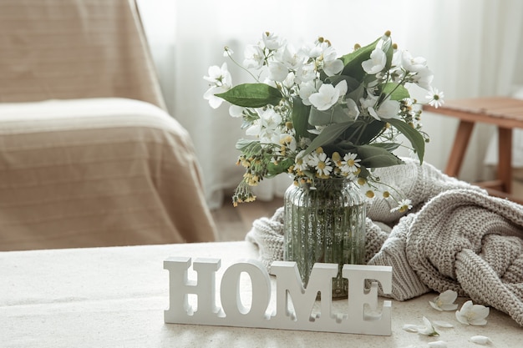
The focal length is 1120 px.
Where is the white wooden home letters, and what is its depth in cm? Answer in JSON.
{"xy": [277, 299], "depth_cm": 141.3}
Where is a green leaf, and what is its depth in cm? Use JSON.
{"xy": [252, 95], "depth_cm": 145.7}
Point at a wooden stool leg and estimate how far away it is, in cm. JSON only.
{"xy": [505, 158], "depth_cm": 321.2}
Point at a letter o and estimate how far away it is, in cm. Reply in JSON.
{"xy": [234, 290], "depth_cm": 142.5}
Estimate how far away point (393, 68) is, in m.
1.415
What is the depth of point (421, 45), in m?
3.504
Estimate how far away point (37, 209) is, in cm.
239.9
